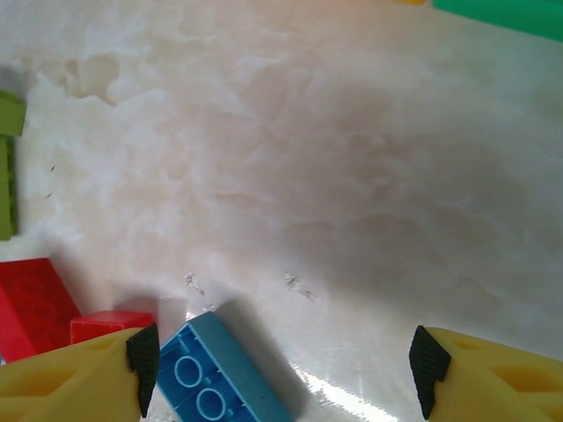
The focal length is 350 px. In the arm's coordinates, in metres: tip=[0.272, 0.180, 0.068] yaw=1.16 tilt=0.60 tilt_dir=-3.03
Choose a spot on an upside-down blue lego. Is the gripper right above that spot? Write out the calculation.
Upside-down blue lego: pixel (215, 382)
Where the gripper would land: (326, 304)
Offset right in the image ≈ -0.045 m
Offset up in the image ≈ -0.034 m
Image right, in the arm's axes = (cos(yaw), sin(yaw)) = (cos(1.16), sin(1.16)) = (0.399, 0.917)
Image up, in the arm's axes = (-sin(yaw), cos(yaw)) = (-0.917, 0.399)
Move = offset right · image right + offset up · image up = -0.045 · (0.399, 0.917) + (-0.034) · (-0.917, 0.399) = (0.013, -0.055) m
Target = tip + move = (0.272, 0.180) + (0.013, -0.055) = (0.285, 0.125) m
Distance to move = √(0.013² + (-0.055)²) = 0.057 m
Lined up (within 0.02 m)? 0.057 ≥ 0.02, so no
